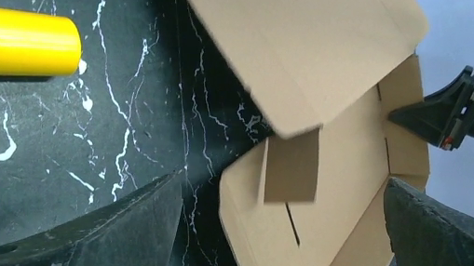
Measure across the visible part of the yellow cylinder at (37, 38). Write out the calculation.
Real size ~ 2.9 cm
Edge pixels: (37, 13), (37, 75)
Size in pixels = 75 - 13 = 62 px
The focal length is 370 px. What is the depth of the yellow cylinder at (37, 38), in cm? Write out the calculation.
Depth = focal length * real size / size in pixels = 370 * 2.9 / 62 = 17.3 cm
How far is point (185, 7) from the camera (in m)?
0.272
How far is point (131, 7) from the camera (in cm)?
23.6
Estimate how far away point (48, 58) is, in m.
0.173
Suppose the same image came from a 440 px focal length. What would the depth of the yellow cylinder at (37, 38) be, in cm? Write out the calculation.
Depth = focal length * real size / size in pixels = 440 * 2.9 / 62 = 20.6 cm
